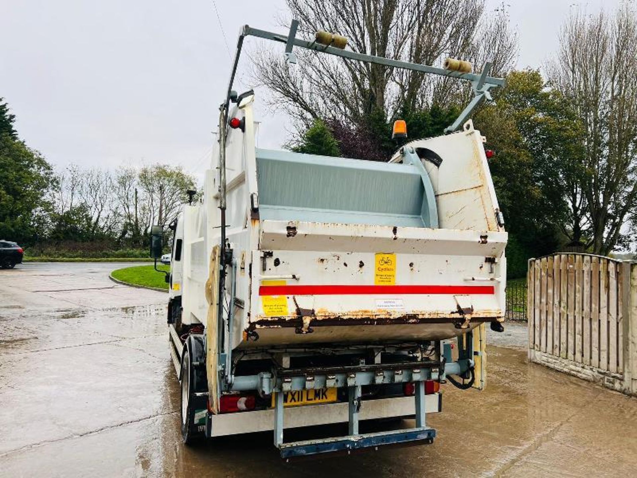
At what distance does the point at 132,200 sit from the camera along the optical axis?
39719 millimetres

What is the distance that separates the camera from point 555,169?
21.1 m

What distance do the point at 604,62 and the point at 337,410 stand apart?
860 inches

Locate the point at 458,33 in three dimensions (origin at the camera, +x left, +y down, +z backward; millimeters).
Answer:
(-5234, -7662, -19156)

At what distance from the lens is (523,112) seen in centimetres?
2028

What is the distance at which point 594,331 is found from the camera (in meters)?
6.16

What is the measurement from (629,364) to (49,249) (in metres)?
35.0

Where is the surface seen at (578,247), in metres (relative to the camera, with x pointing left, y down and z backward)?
(-11.51, 0.37, -22.72)

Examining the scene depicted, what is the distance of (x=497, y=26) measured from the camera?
819 inches

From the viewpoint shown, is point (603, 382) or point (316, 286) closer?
point (316, 286)

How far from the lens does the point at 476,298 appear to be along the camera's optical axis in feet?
11.8

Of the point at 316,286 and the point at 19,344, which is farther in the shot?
the point at 19,344

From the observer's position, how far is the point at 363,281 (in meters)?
3.33

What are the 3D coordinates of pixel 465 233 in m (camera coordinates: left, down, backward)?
(-1.00, -0.04, -3.47)

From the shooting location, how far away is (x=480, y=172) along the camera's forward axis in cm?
388

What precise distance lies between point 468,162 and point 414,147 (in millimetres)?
688

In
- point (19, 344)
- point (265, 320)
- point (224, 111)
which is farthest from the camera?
point (19, 344)

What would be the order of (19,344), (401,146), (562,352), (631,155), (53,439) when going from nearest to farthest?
(53,439) < (401,146) < (562,352) < (19,344) < (631,155)

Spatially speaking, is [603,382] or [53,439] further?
[603,382]

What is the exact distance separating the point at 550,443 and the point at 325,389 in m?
2.21

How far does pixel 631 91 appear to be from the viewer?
791 inches

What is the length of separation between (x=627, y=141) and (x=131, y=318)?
1951 centimetres

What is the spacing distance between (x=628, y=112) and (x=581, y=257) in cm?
1732
